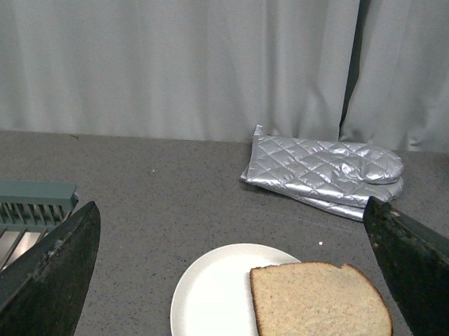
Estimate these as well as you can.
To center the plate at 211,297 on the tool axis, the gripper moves 0.2 in to the right and 10.5 in down.
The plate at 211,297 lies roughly 12.1 in from the fingertips.
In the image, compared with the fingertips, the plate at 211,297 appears lower.
